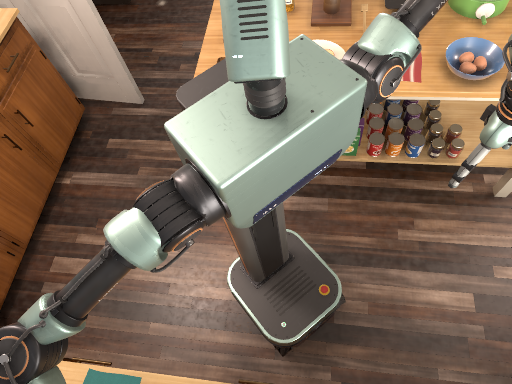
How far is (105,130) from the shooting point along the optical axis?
2644mm

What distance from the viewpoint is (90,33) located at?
7.261ft

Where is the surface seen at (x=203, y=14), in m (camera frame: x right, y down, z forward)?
(-0.426, -1.442, 3.122)

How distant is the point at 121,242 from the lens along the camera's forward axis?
1.955 ft

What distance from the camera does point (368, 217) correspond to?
6.981 feet

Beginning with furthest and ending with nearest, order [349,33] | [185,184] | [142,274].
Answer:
[142,274] > [349,33] > [185,184]

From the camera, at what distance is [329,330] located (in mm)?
1871

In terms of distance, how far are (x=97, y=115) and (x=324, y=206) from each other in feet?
5.640

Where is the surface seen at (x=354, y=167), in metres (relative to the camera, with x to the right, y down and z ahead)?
(0.587, -0.146, 2.289)

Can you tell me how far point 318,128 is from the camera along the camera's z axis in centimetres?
64.6

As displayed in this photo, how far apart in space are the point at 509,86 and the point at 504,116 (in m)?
0.059

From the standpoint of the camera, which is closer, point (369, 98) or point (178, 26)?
point (369, 98)

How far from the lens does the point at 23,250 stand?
215.0 centimetres

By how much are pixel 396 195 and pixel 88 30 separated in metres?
1.989

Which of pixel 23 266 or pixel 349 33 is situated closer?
pixel 349 33

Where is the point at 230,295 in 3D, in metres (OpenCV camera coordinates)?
(-0.133, 0.540, 2.006)

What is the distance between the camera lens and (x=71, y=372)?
1.086 meters

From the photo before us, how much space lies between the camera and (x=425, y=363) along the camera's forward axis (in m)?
1.758

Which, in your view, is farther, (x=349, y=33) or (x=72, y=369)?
(x=349, y=33)

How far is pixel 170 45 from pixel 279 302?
2208 mm

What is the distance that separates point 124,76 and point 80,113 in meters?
0.402

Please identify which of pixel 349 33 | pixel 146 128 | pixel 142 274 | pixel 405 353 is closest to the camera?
pixel 349 33

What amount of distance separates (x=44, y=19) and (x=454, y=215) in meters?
2.545
